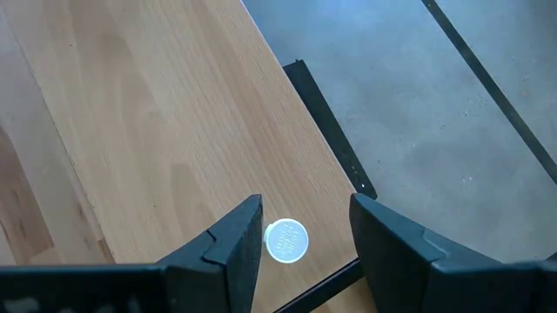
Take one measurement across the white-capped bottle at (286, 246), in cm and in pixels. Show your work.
Physical size ≈ 2.6 cm
Endpoints: (286, 218), (286, 263)
Size in the image = 263 − 218 = 45 px
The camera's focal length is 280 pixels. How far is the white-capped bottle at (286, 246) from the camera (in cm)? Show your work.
Depth = focal length × physical size / size in the image = 280 × 2.6 / 45 = 16.2 cm
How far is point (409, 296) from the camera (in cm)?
6.7
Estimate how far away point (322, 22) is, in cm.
142.1
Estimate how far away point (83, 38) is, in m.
0.249
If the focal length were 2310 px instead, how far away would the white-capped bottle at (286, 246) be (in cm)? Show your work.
Depth = focal length × physical size / size in the image = 2310 × 2.6 / 45 = 133.5 cm
